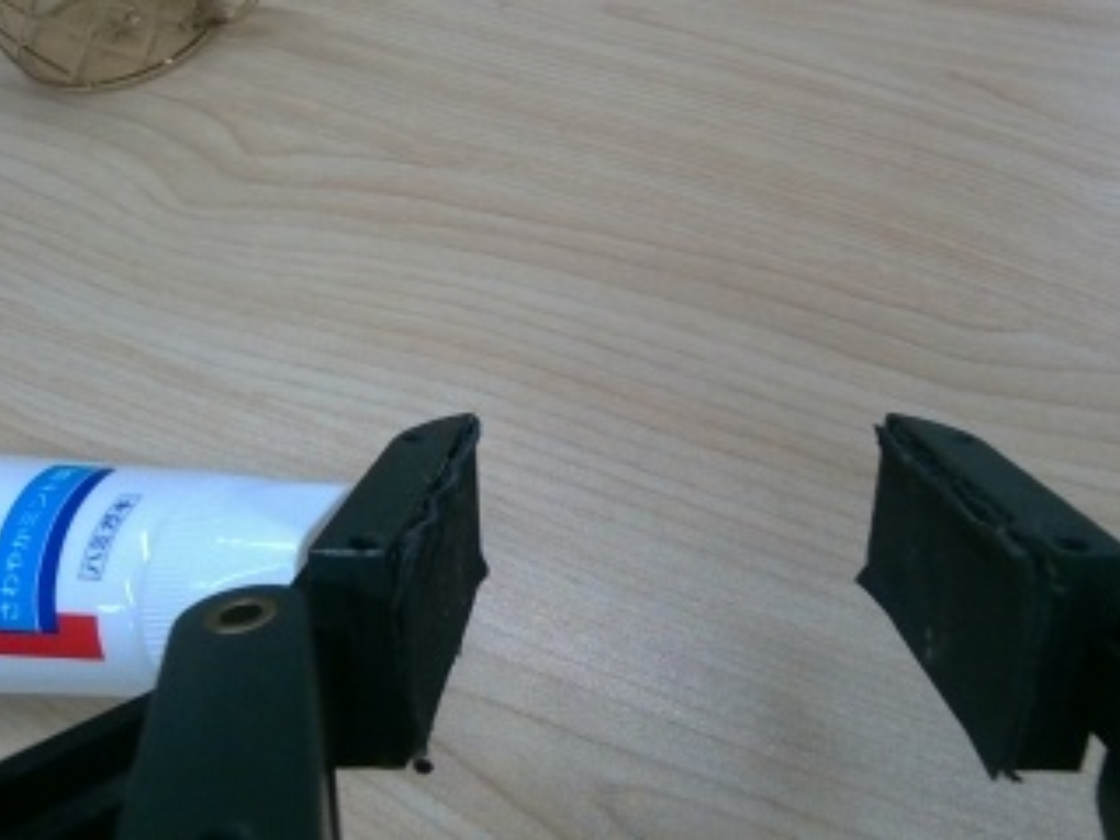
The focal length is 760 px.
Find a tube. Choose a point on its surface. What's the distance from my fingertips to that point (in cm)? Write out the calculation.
Where the fingertips would meet: pixel (671, 463), depth ≈ 11.2 cm
Tube: pixel (43, 561), depth ≈ 12.1 cm
Ahead = object depth − fingertip depth = 12.1 − 11.2 = 0.9 cm
Right of the fingertips ≈ -10.0 cm
Down from the fingertips ≈ 1.6 cm
Total distance = √(ahead² + right² + down²) = √(0.9² + (-10.0)² + 1.6²) = 10.2 cm
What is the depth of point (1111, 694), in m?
0.069
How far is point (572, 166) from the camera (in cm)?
21.9
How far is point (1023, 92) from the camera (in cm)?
22.7
